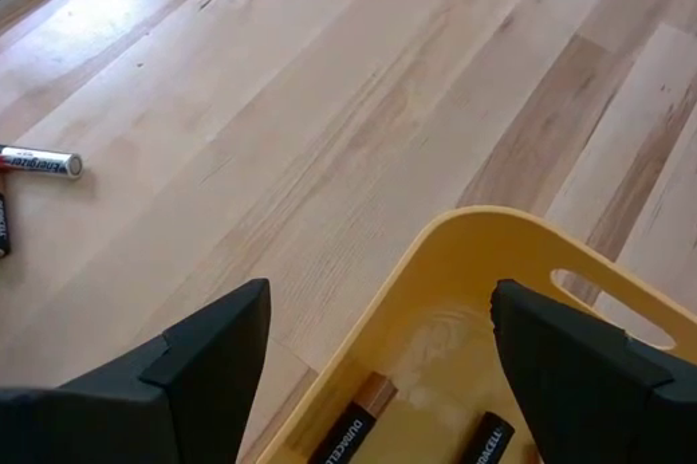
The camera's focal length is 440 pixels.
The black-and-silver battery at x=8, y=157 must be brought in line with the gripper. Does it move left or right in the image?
right
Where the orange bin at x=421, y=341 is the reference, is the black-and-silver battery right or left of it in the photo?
left
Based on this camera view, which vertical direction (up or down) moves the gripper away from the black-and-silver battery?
down
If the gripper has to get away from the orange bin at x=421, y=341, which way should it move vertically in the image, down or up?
up
